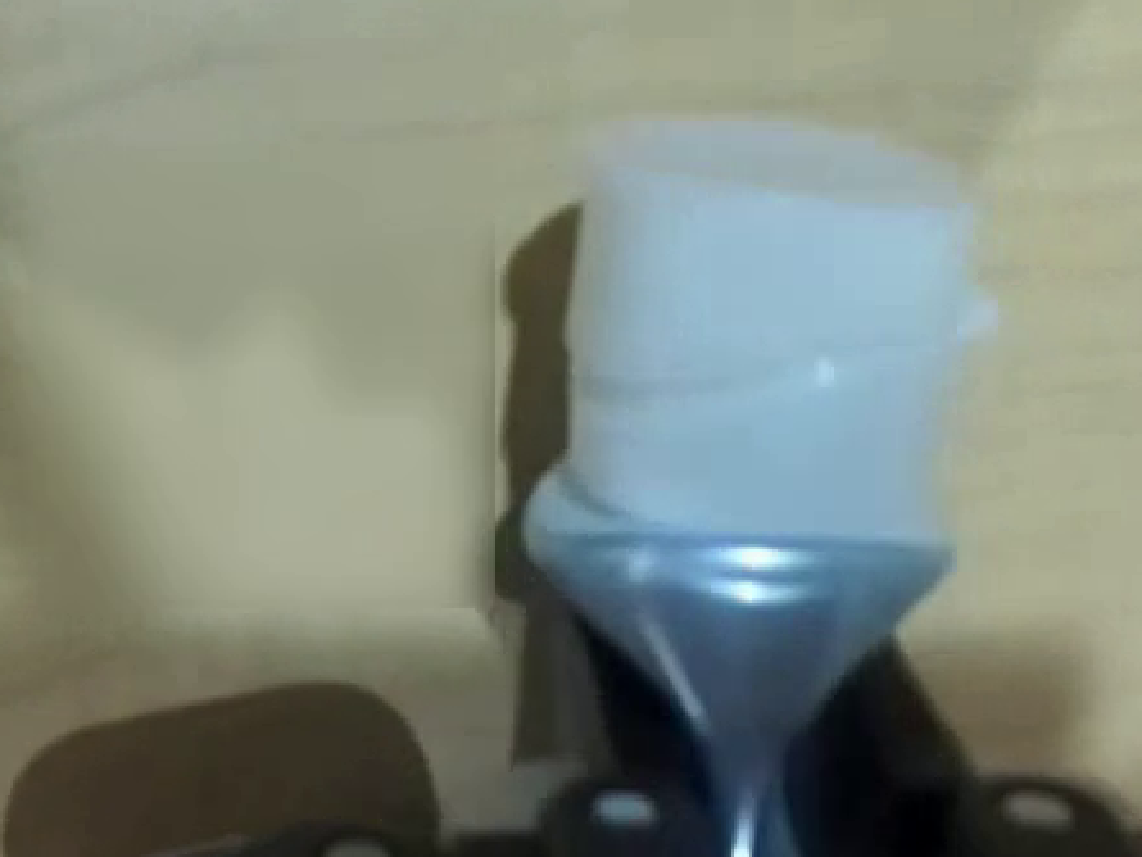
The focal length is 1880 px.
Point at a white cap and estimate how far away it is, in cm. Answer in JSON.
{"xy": [776, 311], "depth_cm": 14.9}
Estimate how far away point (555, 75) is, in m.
0.17
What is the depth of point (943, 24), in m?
0.18
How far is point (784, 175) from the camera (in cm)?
15.3
